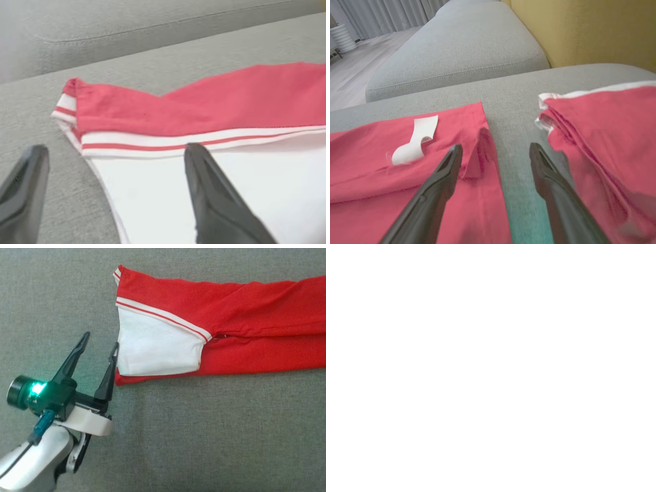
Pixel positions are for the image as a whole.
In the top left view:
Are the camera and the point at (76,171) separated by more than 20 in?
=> no
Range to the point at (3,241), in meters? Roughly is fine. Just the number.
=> 0.07
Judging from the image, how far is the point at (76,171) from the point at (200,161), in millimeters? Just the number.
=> 126
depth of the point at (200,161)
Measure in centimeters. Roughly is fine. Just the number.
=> 10
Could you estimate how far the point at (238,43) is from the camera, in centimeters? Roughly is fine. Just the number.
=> 38
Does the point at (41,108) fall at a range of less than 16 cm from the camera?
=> no
